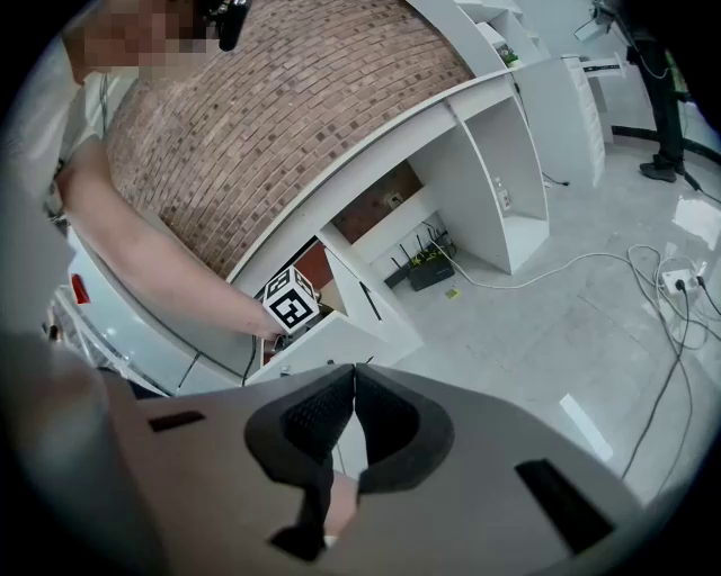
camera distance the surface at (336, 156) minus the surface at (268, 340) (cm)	49
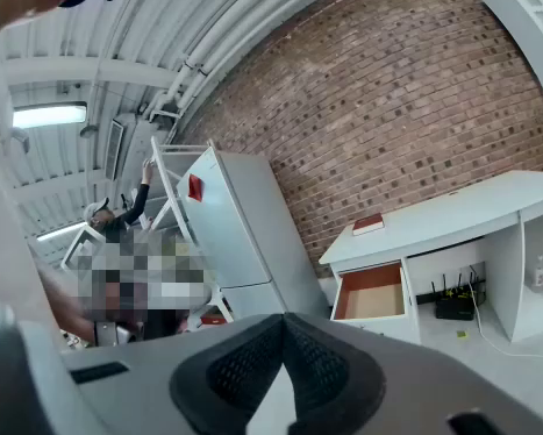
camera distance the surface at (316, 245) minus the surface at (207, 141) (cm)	-35
